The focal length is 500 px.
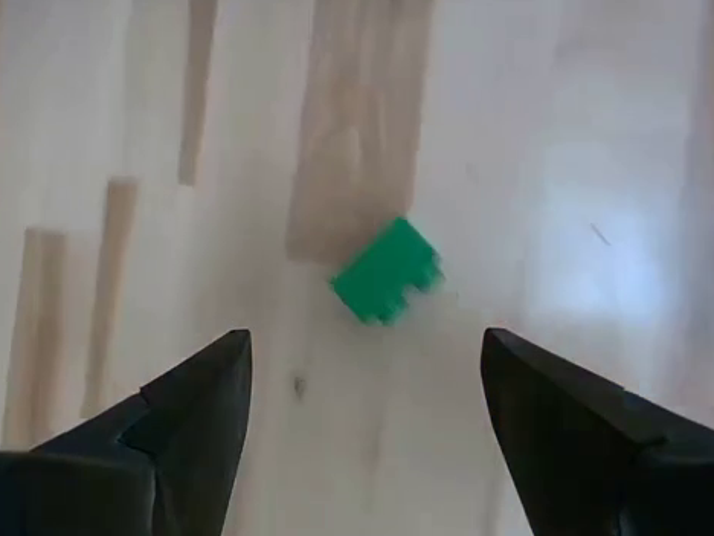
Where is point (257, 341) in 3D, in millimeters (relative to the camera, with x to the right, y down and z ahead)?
(-40, 29, 193)

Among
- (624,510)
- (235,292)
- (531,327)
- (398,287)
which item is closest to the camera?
(624,510)

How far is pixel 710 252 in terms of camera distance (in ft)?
0.54

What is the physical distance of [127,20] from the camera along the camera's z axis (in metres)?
0.21

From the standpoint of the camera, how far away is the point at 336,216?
0.19m

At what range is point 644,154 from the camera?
170 millimetres

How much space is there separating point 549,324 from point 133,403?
14.2 centimetres

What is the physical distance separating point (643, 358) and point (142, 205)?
197 millimetres

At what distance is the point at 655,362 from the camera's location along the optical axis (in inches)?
6.57

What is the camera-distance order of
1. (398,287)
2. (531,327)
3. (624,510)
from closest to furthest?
(624,510) < (398,287) < (531,327)

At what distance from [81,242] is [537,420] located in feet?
0.67

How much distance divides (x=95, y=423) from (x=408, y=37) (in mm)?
172

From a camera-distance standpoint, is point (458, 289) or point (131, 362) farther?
point (131, 362)

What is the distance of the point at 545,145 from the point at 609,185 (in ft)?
0.08

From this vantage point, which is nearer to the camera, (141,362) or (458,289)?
(458,289)

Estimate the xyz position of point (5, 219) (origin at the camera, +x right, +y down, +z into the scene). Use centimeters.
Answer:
(-16.7, -2.3, 22.0)

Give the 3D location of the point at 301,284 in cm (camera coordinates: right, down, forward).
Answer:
(-2.2, 0.7, 19.1)

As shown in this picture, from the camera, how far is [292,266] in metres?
0.19

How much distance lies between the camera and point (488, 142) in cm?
18.0

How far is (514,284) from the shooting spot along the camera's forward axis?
17.6 cm

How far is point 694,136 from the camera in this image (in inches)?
6.60

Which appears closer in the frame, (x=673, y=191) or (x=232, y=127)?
(x=673, y=191)

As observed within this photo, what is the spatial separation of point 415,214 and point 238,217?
7.0cm
